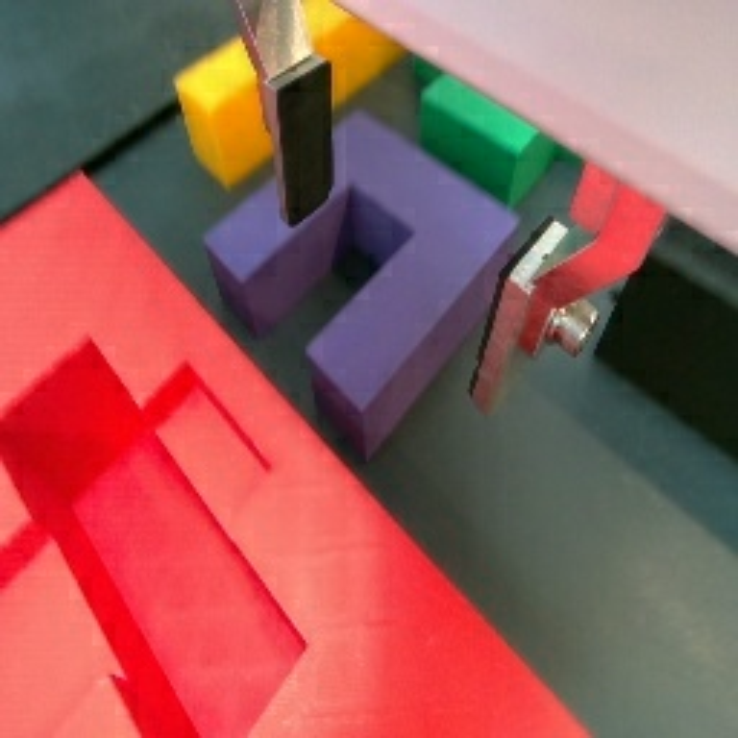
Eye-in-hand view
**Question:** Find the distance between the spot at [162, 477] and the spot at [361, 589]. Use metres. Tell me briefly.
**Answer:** 0.100 m or so.

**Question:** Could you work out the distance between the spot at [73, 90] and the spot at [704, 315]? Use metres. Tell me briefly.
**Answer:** Around 0.326 m.

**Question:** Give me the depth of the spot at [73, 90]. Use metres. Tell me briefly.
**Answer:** The camera is 0.262 m from the spot at [73, 90].

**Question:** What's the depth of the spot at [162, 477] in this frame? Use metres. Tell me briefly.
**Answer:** I'd estimate 0.172 m.

